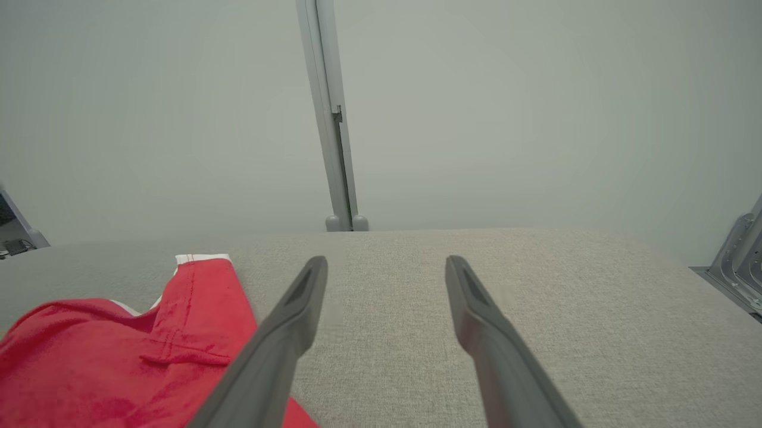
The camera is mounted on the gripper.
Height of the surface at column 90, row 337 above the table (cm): 3.6
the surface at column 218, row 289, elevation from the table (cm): 1.9
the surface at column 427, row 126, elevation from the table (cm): 9.6
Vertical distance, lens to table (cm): 20.4
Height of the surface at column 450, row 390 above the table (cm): 0.0
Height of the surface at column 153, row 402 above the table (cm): 2.3
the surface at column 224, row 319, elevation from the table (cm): 1.7
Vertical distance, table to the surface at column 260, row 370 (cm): 14.7
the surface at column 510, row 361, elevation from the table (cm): 14.4
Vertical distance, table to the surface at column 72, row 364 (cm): 3.5
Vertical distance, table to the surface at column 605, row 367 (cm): 0.0
